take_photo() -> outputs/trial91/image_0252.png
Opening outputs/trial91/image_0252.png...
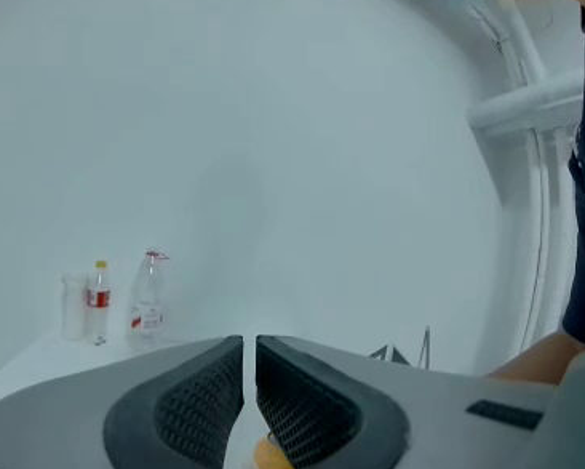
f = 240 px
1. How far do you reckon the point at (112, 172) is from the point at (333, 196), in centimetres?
77.9 cm
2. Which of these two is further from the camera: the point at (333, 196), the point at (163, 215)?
the point at (333, 196)
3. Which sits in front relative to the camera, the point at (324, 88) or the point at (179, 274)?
the point at (179, 274)
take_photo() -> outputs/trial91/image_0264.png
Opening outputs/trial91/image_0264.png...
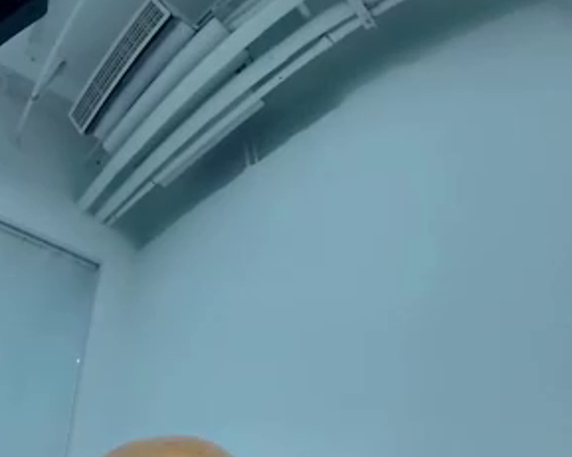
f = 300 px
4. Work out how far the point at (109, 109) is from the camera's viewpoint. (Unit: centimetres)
166.8 cm
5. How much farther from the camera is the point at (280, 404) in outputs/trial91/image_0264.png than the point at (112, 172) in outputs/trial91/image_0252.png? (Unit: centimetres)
40.9 cm
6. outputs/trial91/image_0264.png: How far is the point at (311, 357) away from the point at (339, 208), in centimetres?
63.1 cm
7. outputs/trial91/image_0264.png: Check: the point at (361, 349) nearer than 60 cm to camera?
no
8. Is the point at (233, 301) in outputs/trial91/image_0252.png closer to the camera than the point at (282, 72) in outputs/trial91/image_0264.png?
yes
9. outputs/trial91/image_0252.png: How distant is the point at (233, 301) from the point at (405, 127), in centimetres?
112.9 cm
